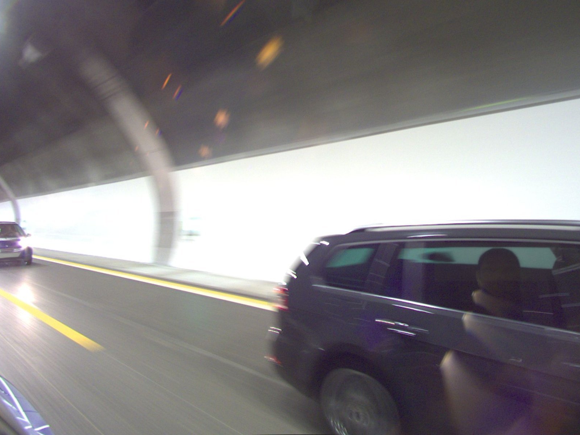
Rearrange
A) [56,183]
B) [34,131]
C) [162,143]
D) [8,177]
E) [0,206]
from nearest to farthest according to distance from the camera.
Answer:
[162,143]
[34,131]
[56,183]
[8,177]
[0,206]

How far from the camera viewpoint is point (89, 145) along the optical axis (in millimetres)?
14524

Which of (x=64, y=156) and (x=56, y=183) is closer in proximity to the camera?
(x=64, y=156)

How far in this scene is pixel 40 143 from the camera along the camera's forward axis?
17.0 m

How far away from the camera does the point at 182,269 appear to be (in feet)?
34.4

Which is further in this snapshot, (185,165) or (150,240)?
(150,240)

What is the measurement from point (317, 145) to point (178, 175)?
5.66 metres

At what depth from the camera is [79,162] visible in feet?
52.5

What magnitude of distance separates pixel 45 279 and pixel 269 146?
669 cm

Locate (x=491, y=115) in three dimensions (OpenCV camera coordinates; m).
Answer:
(3.06, -1.51, 5.43)

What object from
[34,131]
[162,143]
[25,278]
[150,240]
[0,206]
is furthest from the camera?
[0,206]

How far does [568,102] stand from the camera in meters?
4.78

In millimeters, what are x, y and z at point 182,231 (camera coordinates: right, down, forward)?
(-3462, 432, 11706)

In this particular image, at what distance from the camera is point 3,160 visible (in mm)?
21939

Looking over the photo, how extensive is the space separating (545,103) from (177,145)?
9173 millimetres

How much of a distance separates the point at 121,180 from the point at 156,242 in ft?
10.8

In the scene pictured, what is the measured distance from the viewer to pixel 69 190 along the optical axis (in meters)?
18.2

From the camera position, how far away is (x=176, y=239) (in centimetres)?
1191

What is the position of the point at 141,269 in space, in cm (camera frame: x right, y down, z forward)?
(-428, 146, 1052)

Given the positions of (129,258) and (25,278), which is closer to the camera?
(25,278)

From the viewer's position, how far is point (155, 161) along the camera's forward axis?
39.7ft

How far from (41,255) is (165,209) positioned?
788 cm

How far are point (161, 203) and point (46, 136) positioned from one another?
25.3 ft
